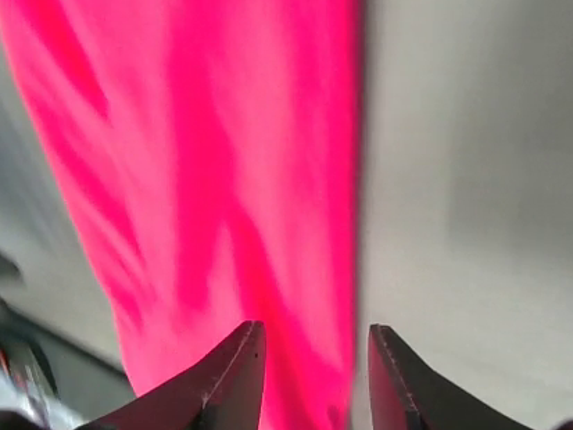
Along the line the hand is pointing, how far ahead of the fingertips does the red cloth seen at (185, 60) lie?
(A) 9.2 cm (B) 18.7 cm
=> A
Align with the red cloth seen at (185, 60): left or right?
(A) left (B) right
=> A
